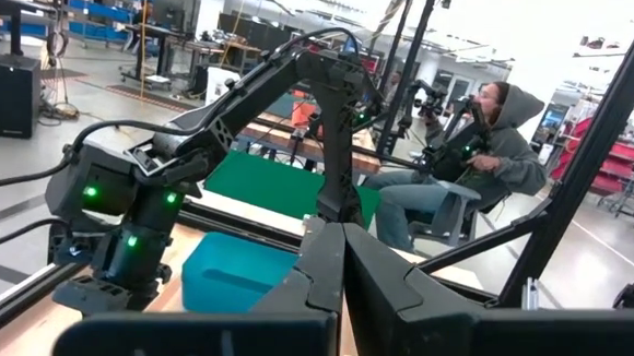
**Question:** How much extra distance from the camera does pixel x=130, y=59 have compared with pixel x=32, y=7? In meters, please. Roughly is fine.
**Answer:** 2.0

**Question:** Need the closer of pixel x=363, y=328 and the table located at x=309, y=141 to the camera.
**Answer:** pixel x=363, y=328

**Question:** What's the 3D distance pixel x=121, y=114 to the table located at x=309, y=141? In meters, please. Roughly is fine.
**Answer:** 3.3

